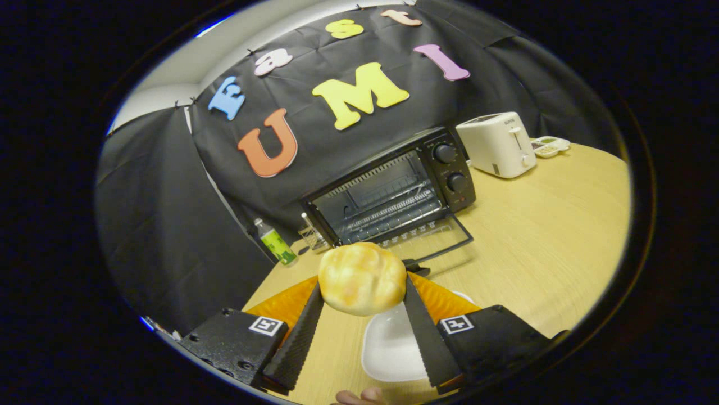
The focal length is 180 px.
Tell me the distance between the camera and the spot at pixel <416, 220>.
Its depth is about 353 mm.
At what distance from the camera does the spot at pixel <244, 284> appear?
702 mm.
Does the toaster oven at <394, 191> lie beyond 1000 mm of the camera?
no
Next: the spot at pixel <453, 90> or the spot at pixel <482, 133>, which is closer to the camera?
That would be the spot at pixel <482, 133>.
the depth at the spot at pixel <227, 229>?
Depth: 734 mm.
distance the spot at pixel <416, 220> and the toaster oven at <394, 191>
About 211 mm apart.
